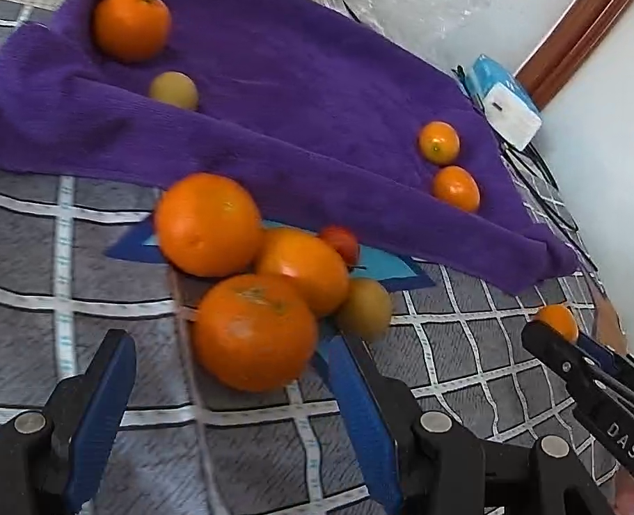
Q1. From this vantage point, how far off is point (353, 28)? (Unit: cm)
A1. 32.7

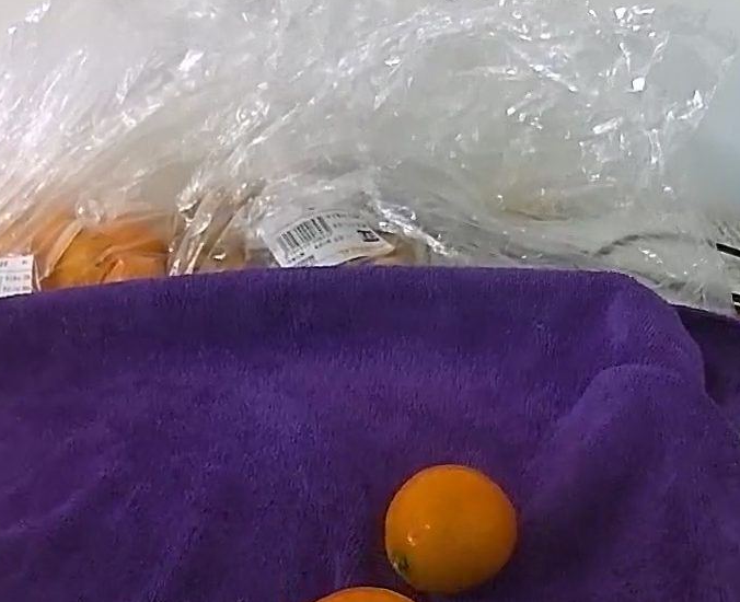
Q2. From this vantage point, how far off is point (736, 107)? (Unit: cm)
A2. 37.0

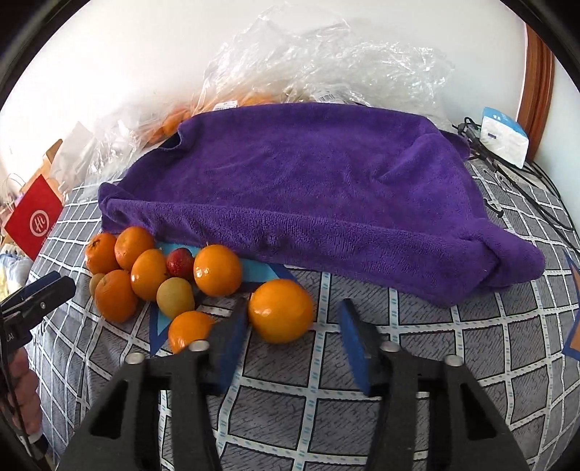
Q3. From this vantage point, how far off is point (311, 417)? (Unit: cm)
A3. 8.8

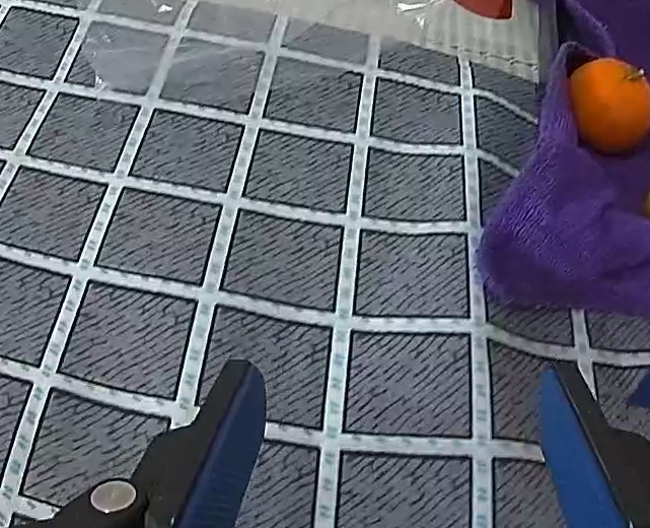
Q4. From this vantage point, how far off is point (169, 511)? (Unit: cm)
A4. 7.6

